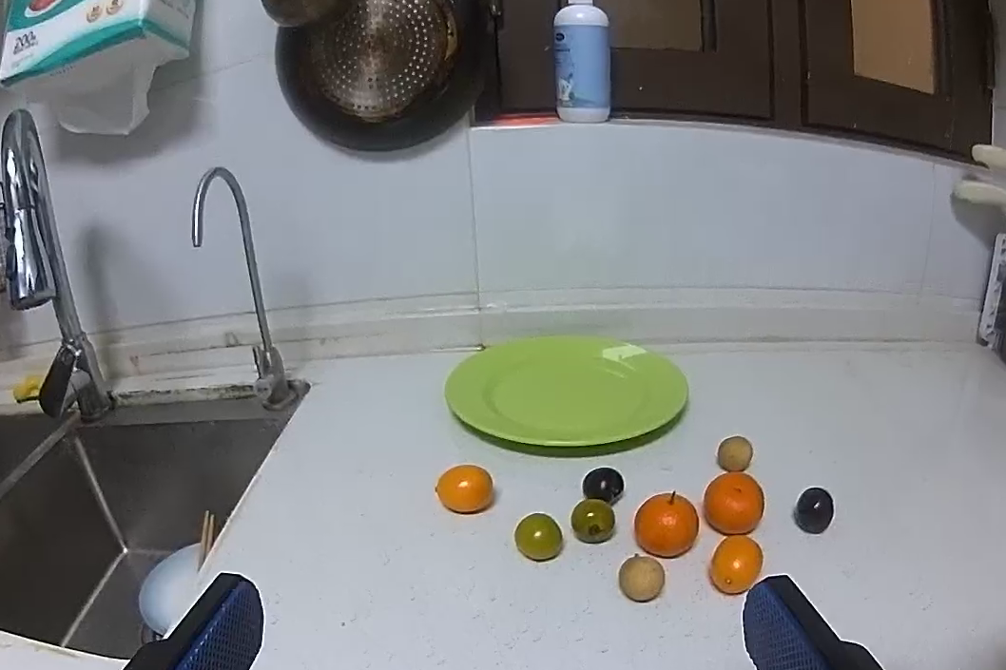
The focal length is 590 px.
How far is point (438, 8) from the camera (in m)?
0.456
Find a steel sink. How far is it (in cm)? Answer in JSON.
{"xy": [26, 510], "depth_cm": 49.2}
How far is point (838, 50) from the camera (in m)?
0.543
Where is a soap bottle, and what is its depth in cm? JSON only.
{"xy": [581, 49], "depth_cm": 51.9}
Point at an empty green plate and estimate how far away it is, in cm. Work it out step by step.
Pixel: (566, 392)
Edge pixels: (444, 394), (688, 394)
Size in the image = 688 - 444 = 244 px
True size: about 21.7 cm
Distance from the camera = focal length * true size / size in the image = 590 * 21.7 / 244 = 52.5 cm
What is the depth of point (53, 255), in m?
0.502
